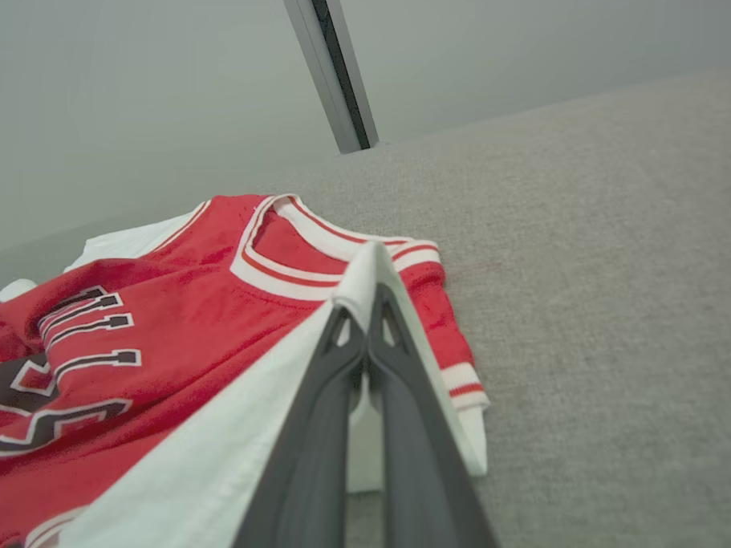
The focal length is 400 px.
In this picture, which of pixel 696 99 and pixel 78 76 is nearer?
pixel 696 99

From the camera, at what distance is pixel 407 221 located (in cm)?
23.7

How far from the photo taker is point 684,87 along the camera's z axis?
0.278 metres

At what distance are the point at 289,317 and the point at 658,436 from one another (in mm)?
150

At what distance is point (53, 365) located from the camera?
16.6 centimetres

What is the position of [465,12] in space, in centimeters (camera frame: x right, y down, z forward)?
(13.8, -36.0, 53.3)

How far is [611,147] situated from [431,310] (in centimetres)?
17.3

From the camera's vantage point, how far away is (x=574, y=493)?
11.3 cm

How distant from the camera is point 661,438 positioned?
0.116 meters

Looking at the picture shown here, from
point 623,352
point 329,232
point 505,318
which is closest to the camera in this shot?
point 623,352

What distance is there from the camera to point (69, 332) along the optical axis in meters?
0.182

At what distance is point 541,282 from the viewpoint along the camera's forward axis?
0.563ft

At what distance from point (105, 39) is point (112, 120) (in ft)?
0.411

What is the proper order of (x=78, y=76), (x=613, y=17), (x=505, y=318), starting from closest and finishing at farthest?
1. (x=505, y=318)
2. (x=613, y=17)
3. (x=78, y=76)

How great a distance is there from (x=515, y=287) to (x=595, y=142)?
0.144 m

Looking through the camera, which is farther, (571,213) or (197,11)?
(197,11)

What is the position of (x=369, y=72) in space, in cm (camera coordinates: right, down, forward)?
(0.6, -30.6, 59.5)

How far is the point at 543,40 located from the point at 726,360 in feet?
1.850

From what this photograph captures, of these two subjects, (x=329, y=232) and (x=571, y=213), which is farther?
(x=329, y=232)

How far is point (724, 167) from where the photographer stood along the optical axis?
0.195m

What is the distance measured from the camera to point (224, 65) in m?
0.594

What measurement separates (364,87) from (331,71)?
55mm

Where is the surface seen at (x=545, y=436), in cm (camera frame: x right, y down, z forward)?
(5.8, 5.3, 12.6)
